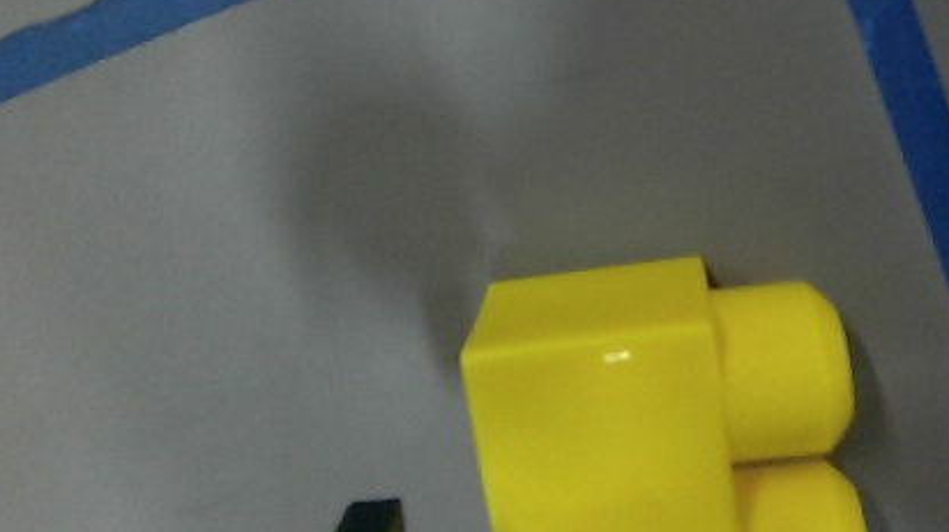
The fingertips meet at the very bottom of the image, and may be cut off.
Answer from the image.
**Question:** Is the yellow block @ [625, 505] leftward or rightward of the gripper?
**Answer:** left

